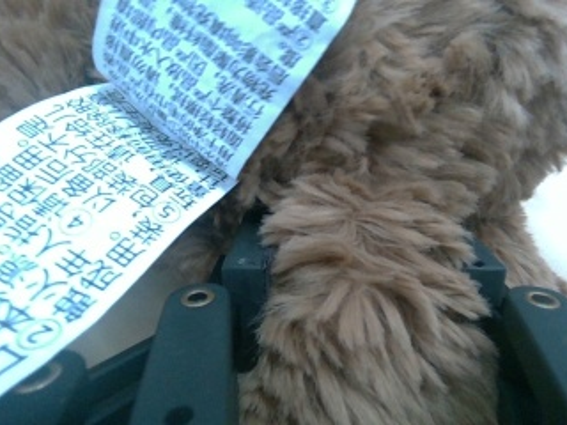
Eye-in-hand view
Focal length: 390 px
### Find the depth of the brown plush limb near (364,293). [cm] No need to be exact.
Around 7 cm

### How far is the point at (295,355) from the point at (185,262), in cm? No need to be exact.
Around 4 cm

### I need to know if the point at (295,355) is closer than 4 cm to the camera. Answer yes or no.
No

